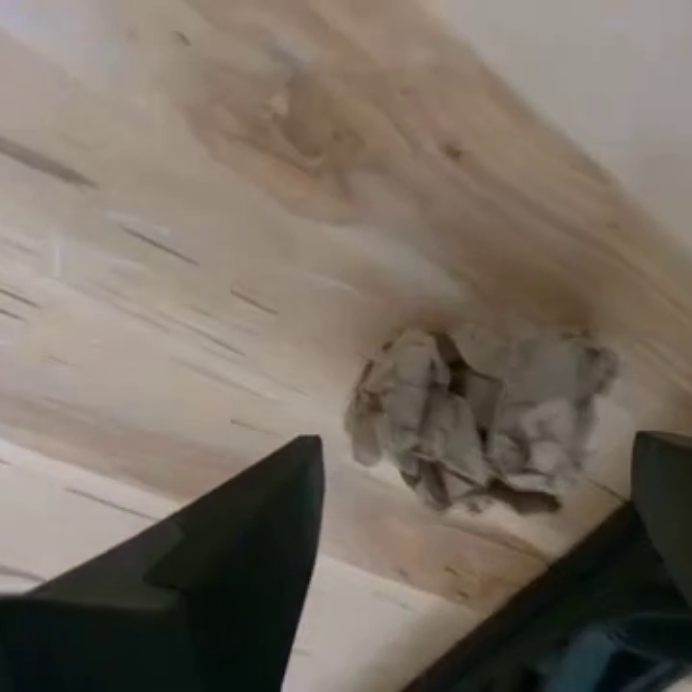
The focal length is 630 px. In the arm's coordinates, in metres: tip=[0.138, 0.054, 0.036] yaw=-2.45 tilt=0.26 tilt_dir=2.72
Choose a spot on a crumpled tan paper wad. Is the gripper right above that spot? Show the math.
Crumpled tan paper wad: pixel (477, 418)
Where the gripper would land: (437, 308)
Offset right in the image ≈ 0.009 m
Offset up in the image ≈ -0.023 m
Image right, in the arm's axes = (cos(yaw), sin(yaw)) = (cos(-2.45), sin(-2.45)) = (-0.770, -0.638)
Image up, in the arm's axes = (-sin(yaw), cos(yaw)) = (0.638, -0.770)
Move = offset right × image right + offset up × image up = 0.009 × (-0.770, -0.638) + (-0.023) × (0.638, -0.770) = (-0.022, 0.012) m
New position = tip + move = (0.138, 0.054) + (-0.022, 0.012) = (0.116, 0.066) m
Length of the move = √((-0.022)² + 0.012²) = 0.025 m
Lined up (within 0.02 m)? 0.025 ≥ 0.02, so no
